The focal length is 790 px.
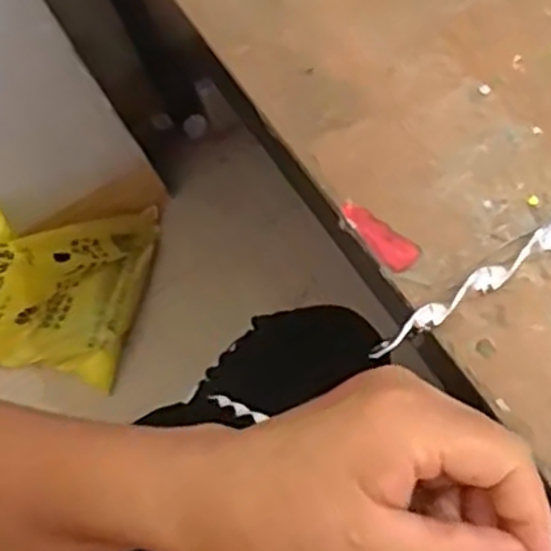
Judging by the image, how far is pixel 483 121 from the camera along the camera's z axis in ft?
1.39

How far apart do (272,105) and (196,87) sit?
2.704 feet

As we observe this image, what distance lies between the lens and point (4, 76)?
93.3 centimetres

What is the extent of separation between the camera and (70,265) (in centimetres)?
111.7

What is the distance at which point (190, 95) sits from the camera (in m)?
1.27

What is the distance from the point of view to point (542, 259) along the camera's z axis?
390 millimetres

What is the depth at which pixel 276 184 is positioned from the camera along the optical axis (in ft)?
3.94

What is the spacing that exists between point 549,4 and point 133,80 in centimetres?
87.1

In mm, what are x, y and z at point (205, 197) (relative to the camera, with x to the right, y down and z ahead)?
(-104, -122, 1250)

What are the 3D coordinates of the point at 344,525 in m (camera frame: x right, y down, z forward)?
(0.022, 0.077, 0.249)

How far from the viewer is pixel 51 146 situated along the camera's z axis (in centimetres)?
104.0

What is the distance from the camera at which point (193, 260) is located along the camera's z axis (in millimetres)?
1217

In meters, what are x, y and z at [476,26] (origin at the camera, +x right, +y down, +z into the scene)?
(0.118, -0.146, 0.449)

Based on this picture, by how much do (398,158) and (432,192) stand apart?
0.088ft

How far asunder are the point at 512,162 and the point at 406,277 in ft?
0.29

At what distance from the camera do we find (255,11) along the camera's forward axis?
47.1 centimetres
